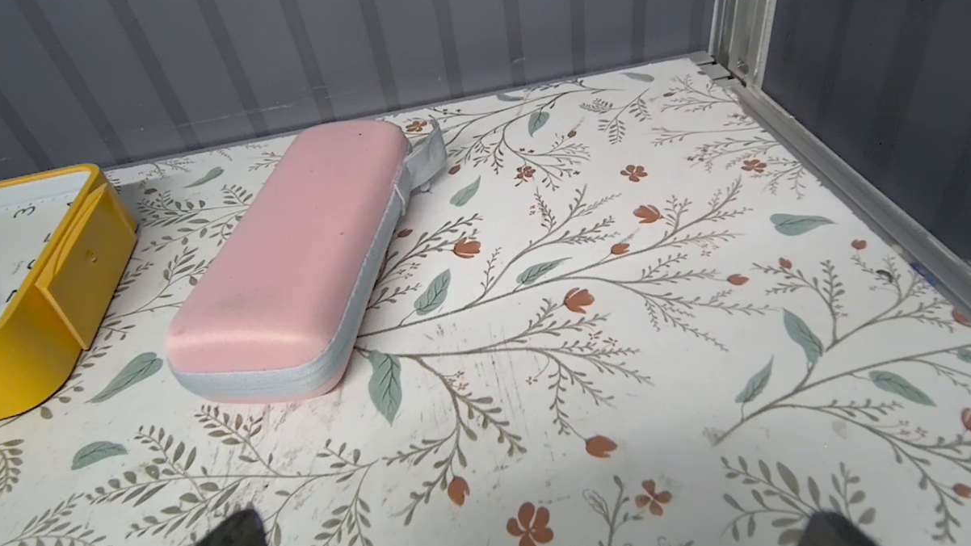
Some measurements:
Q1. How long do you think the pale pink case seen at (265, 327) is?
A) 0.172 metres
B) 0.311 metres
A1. A

